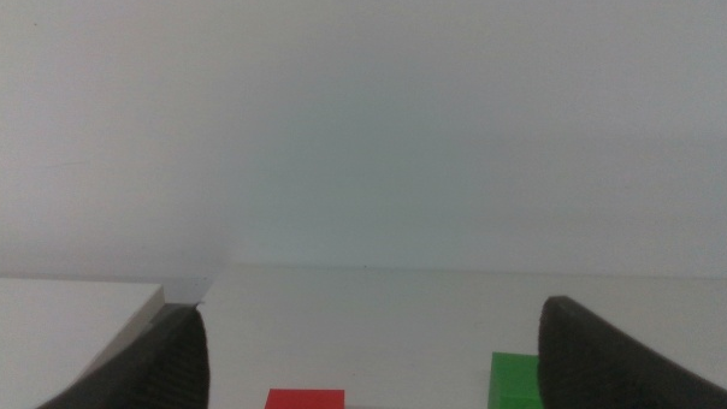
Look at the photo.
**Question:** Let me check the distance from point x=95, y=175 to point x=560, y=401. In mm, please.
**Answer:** They're about 645mm apart.

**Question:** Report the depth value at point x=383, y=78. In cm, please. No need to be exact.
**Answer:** Roughly 59cm from the viewpoint.

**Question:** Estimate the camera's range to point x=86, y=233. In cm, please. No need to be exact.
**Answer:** 67cm from the camera.

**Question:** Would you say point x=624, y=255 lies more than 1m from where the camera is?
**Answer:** no

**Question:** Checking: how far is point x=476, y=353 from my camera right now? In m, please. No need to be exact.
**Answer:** Its depth is about 0.49m.

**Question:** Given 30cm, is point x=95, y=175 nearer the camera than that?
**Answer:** no

